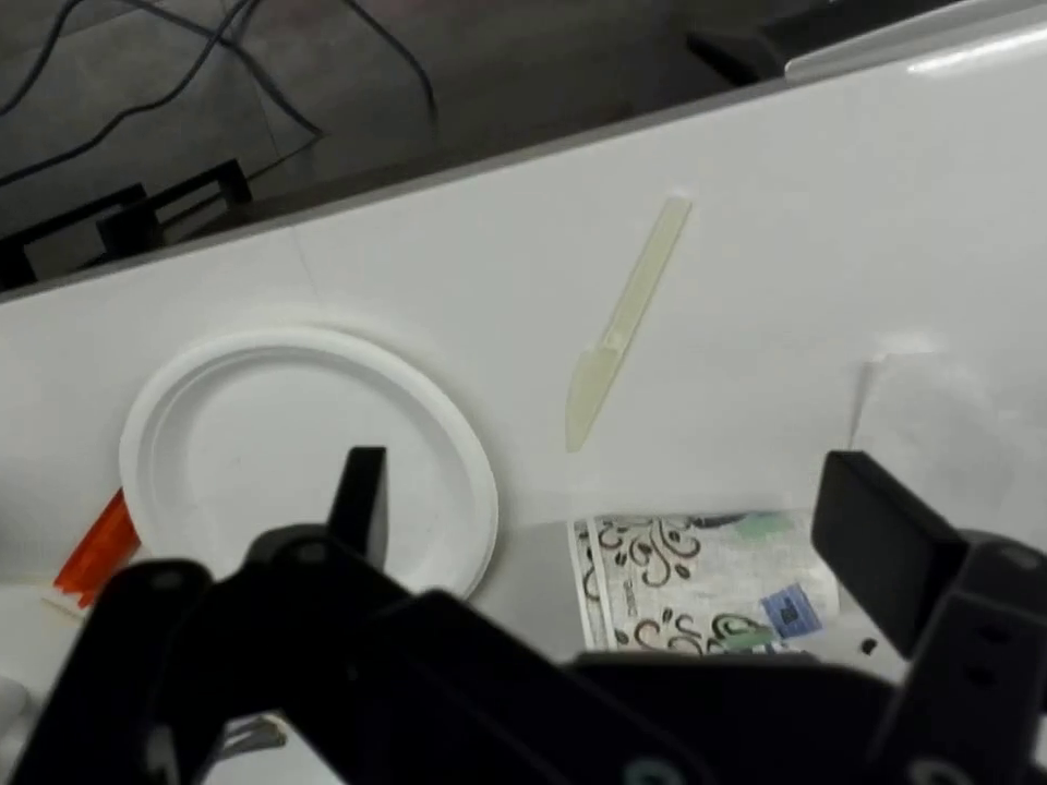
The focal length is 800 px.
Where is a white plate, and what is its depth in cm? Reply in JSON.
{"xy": [255, 410], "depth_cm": 46.9}
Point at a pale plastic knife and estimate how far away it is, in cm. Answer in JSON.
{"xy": [600, 361], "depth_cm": 42.4}
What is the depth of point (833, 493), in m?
0.152
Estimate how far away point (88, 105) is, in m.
1.285
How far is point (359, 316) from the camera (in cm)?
43.5
